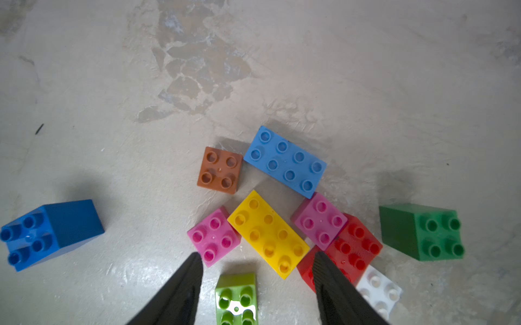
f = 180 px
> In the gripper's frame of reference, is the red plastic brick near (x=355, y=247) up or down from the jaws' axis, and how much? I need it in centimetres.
Shift 3.9 centimetres down.
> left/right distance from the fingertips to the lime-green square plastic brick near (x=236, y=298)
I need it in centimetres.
Roughly 1.7 centimetres left.
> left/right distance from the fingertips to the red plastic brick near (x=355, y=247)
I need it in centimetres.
Roughly 8.0 centimetres right.
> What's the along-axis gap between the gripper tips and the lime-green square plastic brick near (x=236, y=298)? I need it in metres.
That'd be 0.021 metres.
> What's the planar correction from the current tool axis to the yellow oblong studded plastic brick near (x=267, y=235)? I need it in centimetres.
Go 0.8 centimetres right and 3.0 centimetres down.
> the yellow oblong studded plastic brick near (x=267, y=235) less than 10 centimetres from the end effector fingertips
yes
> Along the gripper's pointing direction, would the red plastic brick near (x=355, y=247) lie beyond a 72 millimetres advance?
no
